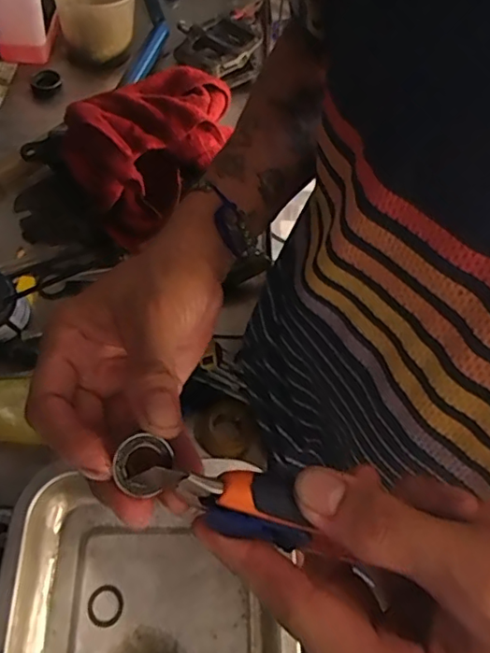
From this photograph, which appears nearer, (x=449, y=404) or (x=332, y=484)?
(x=332, y=484)

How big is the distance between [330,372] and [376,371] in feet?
0.15

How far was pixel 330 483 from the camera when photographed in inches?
8.68

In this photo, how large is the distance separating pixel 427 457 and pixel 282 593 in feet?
0.43

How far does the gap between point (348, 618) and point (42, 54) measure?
0.76 meters

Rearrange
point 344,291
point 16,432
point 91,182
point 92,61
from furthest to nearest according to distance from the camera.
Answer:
point 92,61 → point 91,182 → point 16,432 → point 344,291

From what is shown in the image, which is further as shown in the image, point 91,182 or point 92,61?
point 92,61

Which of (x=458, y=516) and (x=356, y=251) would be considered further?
(x=356, y=251)

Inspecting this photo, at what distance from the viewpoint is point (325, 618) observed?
21.5 centimetres

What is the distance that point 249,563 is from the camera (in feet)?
0.74

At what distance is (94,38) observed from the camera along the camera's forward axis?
67.0 centimetres

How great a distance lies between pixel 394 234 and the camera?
255mm

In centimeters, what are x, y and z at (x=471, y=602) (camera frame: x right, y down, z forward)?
(7.0, 8.3, 19.3)

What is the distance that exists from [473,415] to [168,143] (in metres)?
0.39

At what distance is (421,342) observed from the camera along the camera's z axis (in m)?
0.28

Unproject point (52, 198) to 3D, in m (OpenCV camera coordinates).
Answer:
(-0.219, -0.147, 0.584)

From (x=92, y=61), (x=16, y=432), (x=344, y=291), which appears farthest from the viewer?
(x=92, y=61)

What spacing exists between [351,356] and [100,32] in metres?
0.58

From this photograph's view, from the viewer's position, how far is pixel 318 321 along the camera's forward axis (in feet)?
1.16

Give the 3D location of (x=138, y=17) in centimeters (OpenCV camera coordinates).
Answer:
(-15.1, -44.0, 69.3)

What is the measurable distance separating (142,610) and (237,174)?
0.31 meters

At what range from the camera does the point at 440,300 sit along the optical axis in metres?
0.26

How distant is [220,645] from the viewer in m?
0.41
